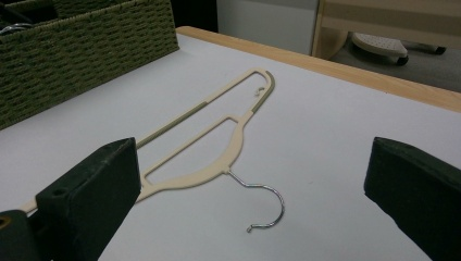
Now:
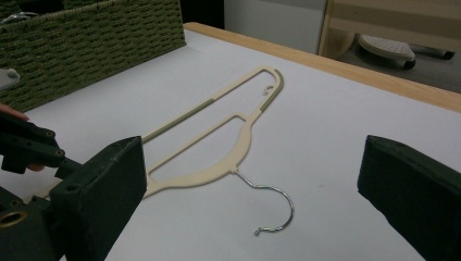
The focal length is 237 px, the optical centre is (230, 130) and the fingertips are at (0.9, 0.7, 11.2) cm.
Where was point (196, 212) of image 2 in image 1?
[190, 212]
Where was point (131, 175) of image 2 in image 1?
[123, 178]
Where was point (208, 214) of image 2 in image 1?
[202, 214]
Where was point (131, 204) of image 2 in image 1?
[123, 208]
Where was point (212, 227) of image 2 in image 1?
[206, 226]
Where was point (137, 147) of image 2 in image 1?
[130, 149]
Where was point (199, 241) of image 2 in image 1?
[193, 240]
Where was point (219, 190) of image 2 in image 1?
[212, 190]
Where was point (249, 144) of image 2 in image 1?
[241, 144]
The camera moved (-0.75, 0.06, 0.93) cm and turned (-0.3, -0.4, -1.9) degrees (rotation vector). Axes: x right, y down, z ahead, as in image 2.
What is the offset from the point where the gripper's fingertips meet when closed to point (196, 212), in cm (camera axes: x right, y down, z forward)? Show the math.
Match in image 1: (190, 212)
Lens distortion: small
Corrected for the turn = (190, 212) rotated by (0.3, 0.4, 1.9) degrees = (189, 209)
Shift in x = 189 - 196 = -7 px, too small to triangulate
Depth by eye ≈ 22.5 cm
Right of the camera = (x - centre x) * depth / focal length = (196 - 230) * 22.5 / 237 = -3.2 cm
Down from the camera = (y - centre y) * depth / focal length = (212 - 130) * 22.5 / 237 = 7.8 cm
Offset = (right, down, depth) - fingertips = (-3.2, 7.8, 22.5) - (0.9, 0.7, 11.2) = (-4.1, 7.1, 11.3) cm
Would the fingertips close on that exact spot? no
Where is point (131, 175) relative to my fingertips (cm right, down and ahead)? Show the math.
Match in image 1: (123, 178)
Lens distortion: small
Corrected for the turn = (123, 178) rotated by (0.3, 0.4, 1.9) degrees = (124, 173)
Shift in x = 124 - 131 = -7 px, too small to triangulate
Depth by eye ≈ 7.9 cm
Right of the camera = (x - centre x) * depth / focal length = (131 - 230) * 7.9 / 237 = -3.3 cm
Down from the camera = (y - centre y) * depth / focal length = (175 - 130) * 7.9 / 237 = 1.5 cm
Offset = (right, down, depth) - fingertips = (-3.3, 1.5, 7.9) - (0.9, 0.7, 11.2) = (-4.2, 0.8, -3.3) cm
Would the fingertips close on that exact spot? maybe
